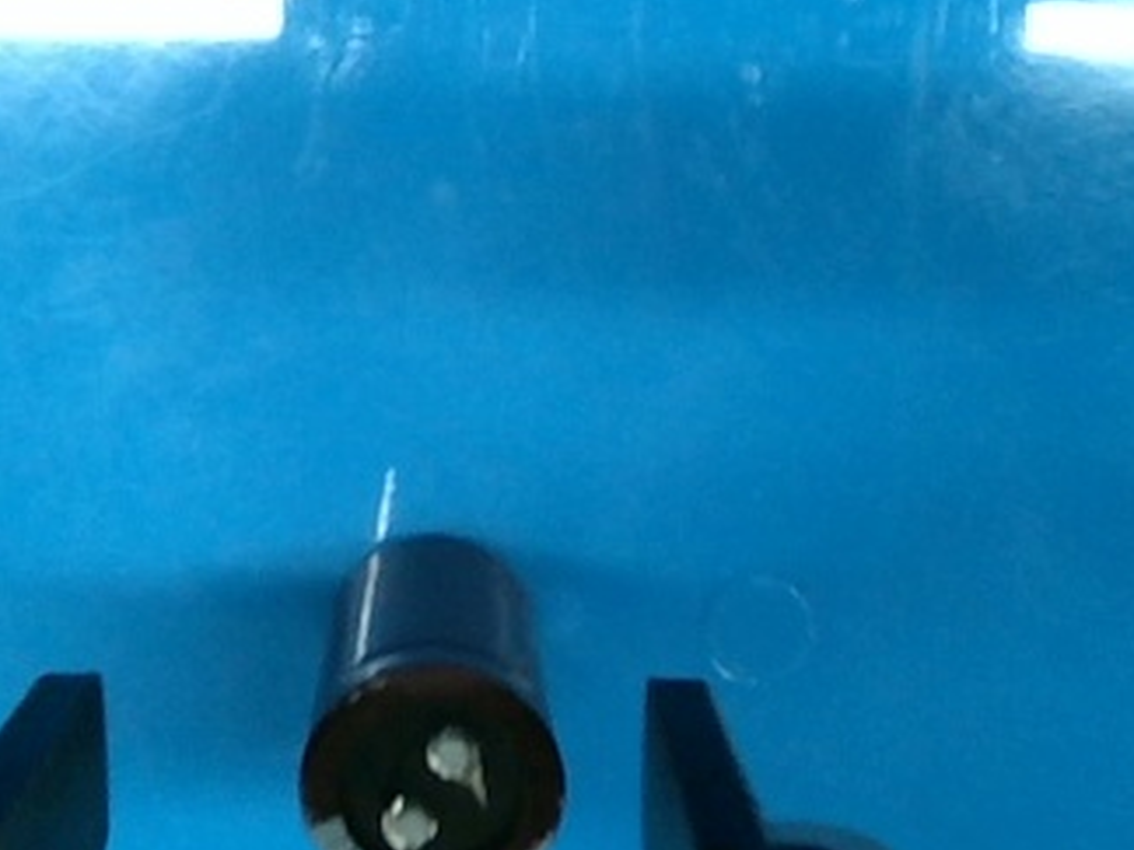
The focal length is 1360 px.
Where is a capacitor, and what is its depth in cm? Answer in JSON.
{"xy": [432, 778], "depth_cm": 15.0}
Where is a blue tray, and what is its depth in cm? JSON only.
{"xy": [68, 85], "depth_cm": 18.8}
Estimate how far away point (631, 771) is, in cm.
20.5
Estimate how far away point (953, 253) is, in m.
0.19
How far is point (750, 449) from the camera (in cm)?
19.8
